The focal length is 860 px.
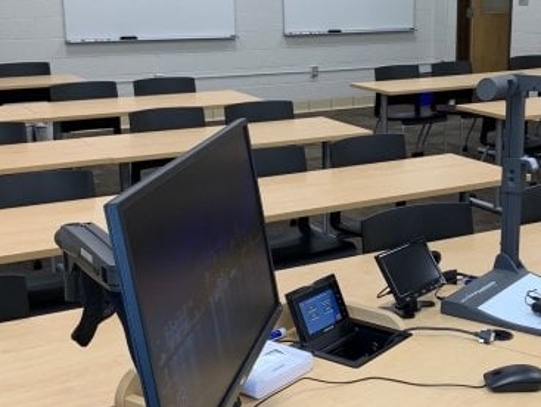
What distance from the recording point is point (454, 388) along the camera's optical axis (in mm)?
1663

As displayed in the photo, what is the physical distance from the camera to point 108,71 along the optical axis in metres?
8.92

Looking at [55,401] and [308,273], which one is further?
[308,273]

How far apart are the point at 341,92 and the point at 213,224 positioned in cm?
888

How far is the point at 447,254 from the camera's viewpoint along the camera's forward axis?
8.50 ft

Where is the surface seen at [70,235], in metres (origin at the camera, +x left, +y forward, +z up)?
(0.28, 1.25, -0.04)

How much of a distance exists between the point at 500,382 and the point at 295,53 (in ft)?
27.6

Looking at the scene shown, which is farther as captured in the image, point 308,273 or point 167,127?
point 167,127

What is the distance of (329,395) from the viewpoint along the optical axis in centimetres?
168

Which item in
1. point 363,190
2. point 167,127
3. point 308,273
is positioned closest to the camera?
point 308,273

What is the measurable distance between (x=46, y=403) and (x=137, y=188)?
2.80 feet

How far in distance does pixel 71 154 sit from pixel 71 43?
484 centimetres

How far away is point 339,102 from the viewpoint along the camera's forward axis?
10.1 metres

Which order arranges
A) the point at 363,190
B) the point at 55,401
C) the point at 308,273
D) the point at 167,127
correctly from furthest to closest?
the point at 167,127, the point at 363,190, the point at 308,273, the point at 55,401

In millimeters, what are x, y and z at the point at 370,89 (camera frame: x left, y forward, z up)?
(-756, 6403, 860)

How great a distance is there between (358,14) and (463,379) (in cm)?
873

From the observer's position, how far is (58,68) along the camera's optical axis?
880 cm

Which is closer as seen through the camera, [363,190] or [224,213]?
[224,213]

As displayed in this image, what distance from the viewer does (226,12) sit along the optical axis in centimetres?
930

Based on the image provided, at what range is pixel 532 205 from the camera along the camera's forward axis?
119 inches

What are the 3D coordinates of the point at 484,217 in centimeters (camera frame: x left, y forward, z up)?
(-145, 570, -10)

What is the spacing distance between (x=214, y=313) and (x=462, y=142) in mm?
6836

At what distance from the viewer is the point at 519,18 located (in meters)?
9.29
